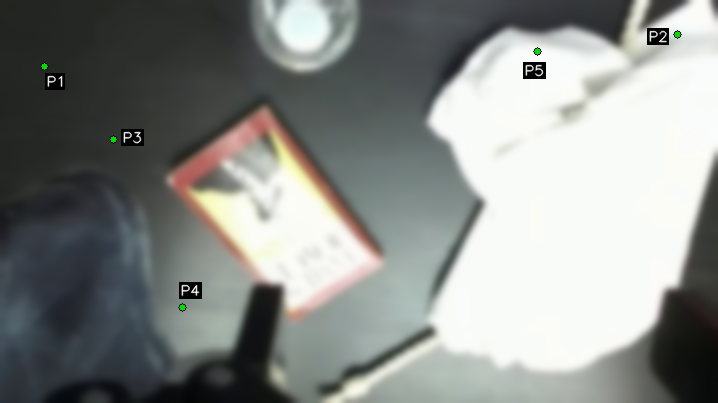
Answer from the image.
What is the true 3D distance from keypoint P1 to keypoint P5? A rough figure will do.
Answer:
0.41 metres
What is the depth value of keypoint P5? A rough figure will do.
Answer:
0.57 metres
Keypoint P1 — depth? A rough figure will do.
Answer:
0.58 metres
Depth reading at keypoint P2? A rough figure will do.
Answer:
0.59 metres
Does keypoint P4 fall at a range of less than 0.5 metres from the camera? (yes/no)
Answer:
no
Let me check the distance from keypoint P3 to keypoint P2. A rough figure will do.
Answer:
0.49 metres
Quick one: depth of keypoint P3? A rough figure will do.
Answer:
0.60 metres
